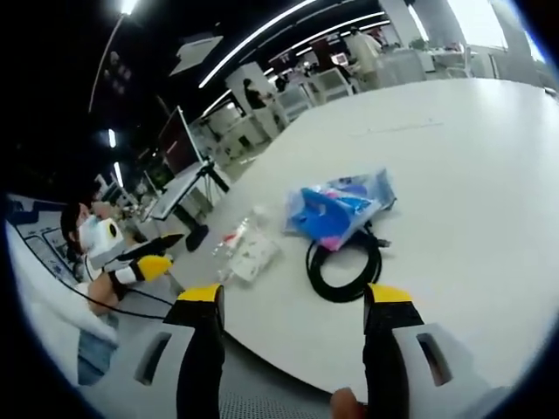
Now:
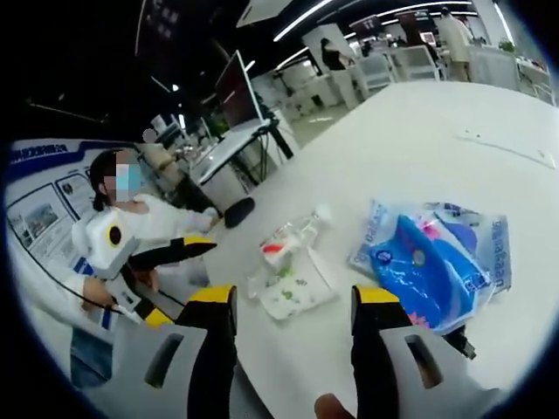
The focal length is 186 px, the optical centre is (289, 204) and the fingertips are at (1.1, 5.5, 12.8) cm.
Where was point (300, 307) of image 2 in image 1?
[257, 263]
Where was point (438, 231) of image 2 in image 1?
[336, 194]
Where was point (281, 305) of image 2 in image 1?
[244, 264]
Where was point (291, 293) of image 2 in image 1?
[248, 253]
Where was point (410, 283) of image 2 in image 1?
[321, 224]
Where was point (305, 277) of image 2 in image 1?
[255, 240]
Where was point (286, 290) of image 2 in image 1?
[244, 252]
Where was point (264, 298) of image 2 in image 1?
[231, 264]
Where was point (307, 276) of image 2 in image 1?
[256, 239]
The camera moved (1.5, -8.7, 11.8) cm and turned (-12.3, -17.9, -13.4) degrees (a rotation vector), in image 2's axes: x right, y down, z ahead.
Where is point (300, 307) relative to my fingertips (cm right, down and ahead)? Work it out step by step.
In image 1: (257, 263)
Lens distortion: too large to triangulate
Estimated depth ≈ 18.0 cm
Right of the camera ≈ 1.1 cm
Down from the camera ≈ 11.3 cm
Offset = (right, down, depth) − fingertips = (1.1, 11.3, 18.0) − (1.1, 5.5, 12.8) = (0.0, 5.8, 5.2) cm
Is that point where the fingertips would close? no
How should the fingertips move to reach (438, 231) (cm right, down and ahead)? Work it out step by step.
In image 1: (336, 194)
Lens distortion: too large to triangulate
Estimated depth ≈ 16.6 cm
Right of the camera ≈ 17.6 cm
Down from the camera ≈ 3.3 cm
Offset = (right, down, depth) − fingertips = (17.6, 3.3, 16.6) − (1.1, 5.5, 12.8) = (16.5, -2.2, 3.8) cm
Is that point where the fingertips would close? no
